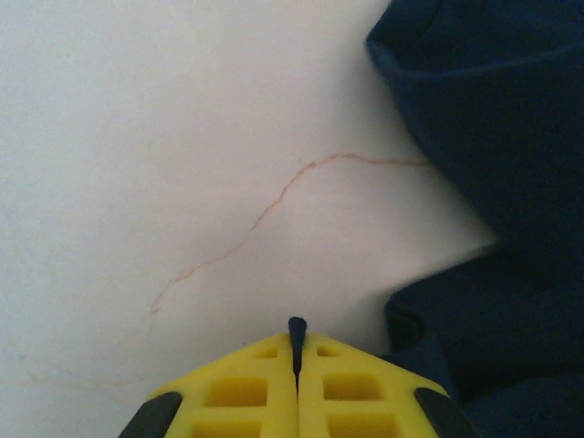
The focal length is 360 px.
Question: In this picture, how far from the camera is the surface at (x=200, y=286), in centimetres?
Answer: Around 10.3 cm.

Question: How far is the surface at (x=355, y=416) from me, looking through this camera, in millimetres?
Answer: 58 mm.

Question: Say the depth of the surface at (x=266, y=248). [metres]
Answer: Somewhere near 0.106 m.

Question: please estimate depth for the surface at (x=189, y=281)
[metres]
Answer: Looks like 0.103 m.

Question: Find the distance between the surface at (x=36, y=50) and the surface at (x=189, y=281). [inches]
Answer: 3.1 in or so.

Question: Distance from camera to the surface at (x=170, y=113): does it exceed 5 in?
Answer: No.

